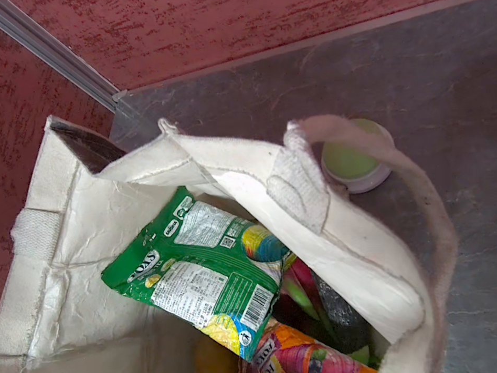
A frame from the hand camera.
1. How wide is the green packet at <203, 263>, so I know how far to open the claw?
11.0cm.
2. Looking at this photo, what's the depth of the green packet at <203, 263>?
33.1cm.
